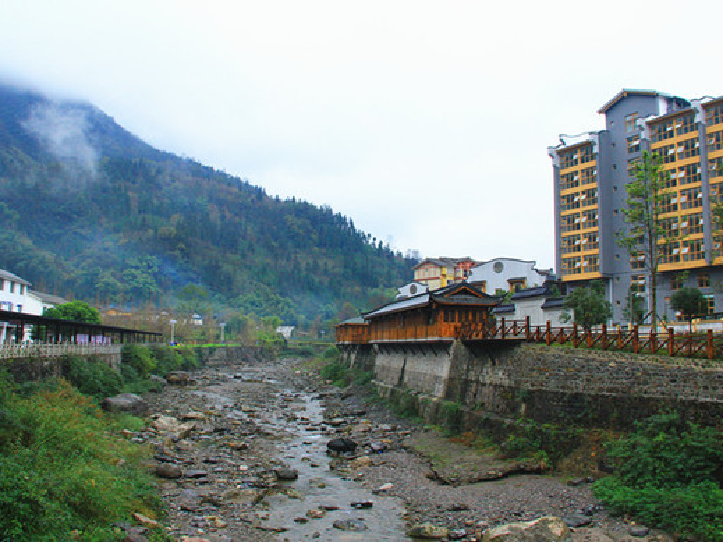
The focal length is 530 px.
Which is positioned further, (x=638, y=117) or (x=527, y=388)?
(x=638, y=117)

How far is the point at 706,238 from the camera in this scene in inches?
1923

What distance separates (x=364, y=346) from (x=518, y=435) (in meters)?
40.0

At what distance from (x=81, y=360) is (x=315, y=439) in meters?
18.8

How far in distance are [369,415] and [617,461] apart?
21950mm

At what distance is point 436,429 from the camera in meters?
29.8

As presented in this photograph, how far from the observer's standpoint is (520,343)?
2722 centimetres

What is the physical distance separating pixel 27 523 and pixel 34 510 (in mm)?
378

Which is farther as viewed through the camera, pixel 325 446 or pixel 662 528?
pixel 325 446

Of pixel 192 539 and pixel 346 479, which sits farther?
pixel 346 479

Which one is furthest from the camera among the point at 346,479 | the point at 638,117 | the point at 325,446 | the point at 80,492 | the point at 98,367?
the point at 638,117

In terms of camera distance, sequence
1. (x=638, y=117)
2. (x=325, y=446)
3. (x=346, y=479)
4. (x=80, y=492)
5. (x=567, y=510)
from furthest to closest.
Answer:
(x=638, y=117)
(x=325, y=446)
(x=346, y=479)
(x=567, y=510)
(x=80, y=492)

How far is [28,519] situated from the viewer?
10891mm

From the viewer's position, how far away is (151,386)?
47.6 metres

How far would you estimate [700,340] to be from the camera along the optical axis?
20.5 metres

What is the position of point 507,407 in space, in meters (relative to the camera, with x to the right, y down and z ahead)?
(6.96, 6.54, 25.72)

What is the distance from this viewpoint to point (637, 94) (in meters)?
55.9

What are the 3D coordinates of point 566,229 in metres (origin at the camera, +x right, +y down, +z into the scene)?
(23.09, -4.71, 61.27)

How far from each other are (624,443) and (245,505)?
13919mm

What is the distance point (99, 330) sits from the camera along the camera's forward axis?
190ft

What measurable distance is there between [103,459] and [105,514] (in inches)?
229

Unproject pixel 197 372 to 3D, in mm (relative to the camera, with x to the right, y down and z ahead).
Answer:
(-23367, 14450, 73909)

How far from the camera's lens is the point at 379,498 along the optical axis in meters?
21.1
